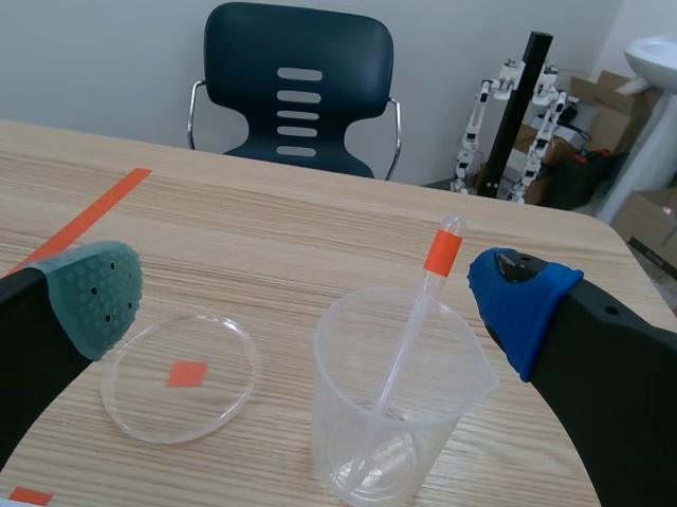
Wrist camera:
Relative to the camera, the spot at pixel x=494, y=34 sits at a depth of 153.7 cm.
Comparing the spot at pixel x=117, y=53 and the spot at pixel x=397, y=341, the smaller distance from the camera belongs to the spot at pixel x=397, y=341.
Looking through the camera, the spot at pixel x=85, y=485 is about 21.0 cm away.
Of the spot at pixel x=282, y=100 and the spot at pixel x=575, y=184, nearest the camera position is the spot at pixel x=282, y=100.
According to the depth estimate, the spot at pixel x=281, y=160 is 117.3 cm from the camera.
